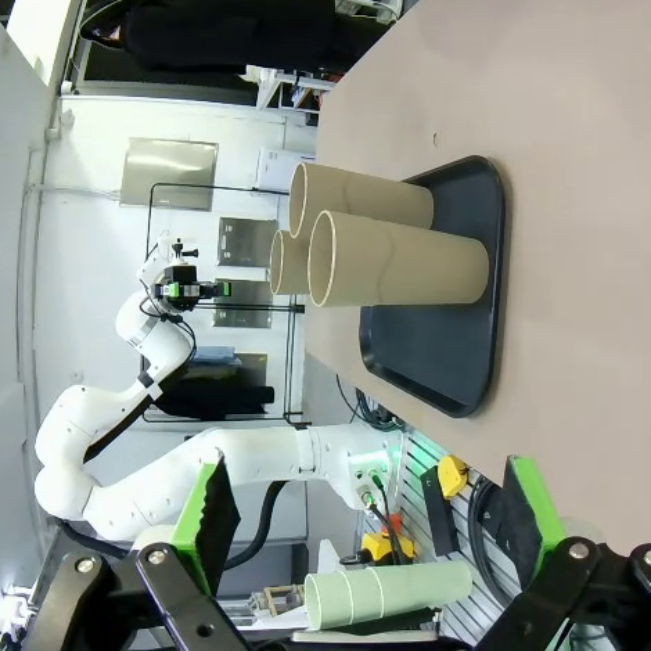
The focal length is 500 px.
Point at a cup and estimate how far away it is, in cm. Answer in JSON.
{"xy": [319, 187], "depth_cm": 50.9}
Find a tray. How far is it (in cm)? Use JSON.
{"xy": [432, 352], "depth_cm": 56.6}
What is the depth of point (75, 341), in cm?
377.4
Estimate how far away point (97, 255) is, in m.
3.77
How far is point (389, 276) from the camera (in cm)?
42.5
